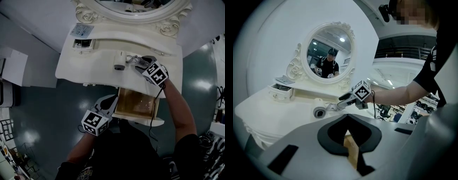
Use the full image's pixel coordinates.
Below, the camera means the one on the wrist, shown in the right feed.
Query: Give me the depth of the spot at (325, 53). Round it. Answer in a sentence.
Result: Along the camera's viewing axis, the spot at (325, 53) is 43 cm out.
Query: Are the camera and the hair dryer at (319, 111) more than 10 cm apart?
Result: Yes
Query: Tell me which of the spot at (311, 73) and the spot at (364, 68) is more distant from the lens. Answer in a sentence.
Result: In this photo, of the spot at (311, 73) and the spot at (364, 68), the more distant one is the spot at (364, 68).
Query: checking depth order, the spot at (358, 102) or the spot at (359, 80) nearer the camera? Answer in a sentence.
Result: Of the spot at (358, 102) and the spot at (359, 80), nearest the camera position is the spot at (358, 102).
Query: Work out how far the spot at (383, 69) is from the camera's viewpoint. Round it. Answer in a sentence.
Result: Looking through the camera, the spot at (383, 69) is about 287 cm away.
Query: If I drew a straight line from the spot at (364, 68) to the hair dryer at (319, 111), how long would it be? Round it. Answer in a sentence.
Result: distance from the spot at (364, 68) to the hair dryer at (319, 111) is roughly 75 cm
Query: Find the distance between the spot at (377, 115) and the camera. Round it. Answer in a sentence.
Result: Relative to the camera, the spot at (377, 115) sits at a depth of 275 cm.
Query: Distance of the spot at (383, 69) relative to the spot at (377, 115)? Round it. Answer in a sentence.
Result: The Euclidean distance from the spot at (377, 115) to the spot at (383, 69) measures 292 cm.
